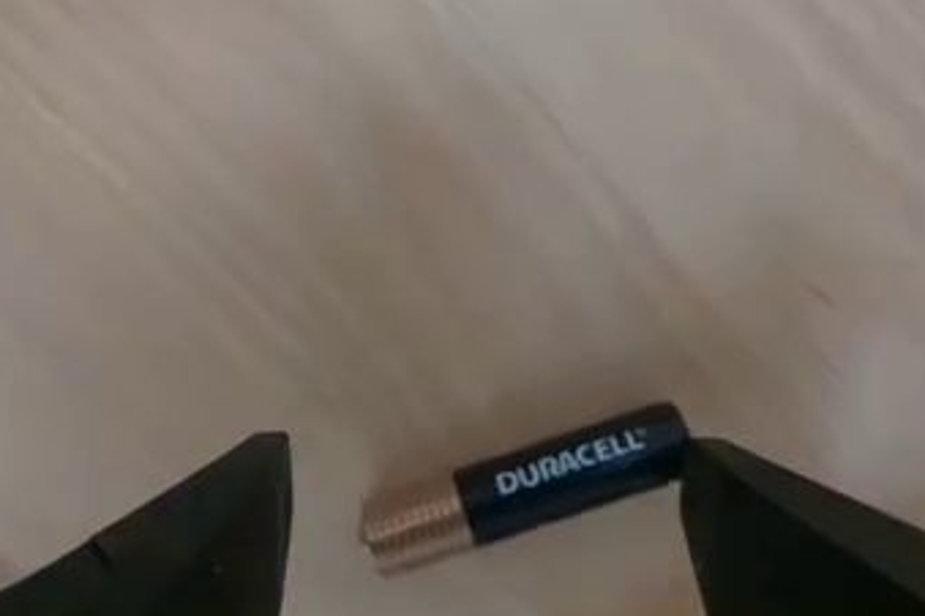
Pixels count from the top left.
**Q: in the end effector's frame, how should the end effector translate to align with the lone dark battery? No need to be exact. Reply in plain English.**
Move 5 mm to the right and 4 mm down.

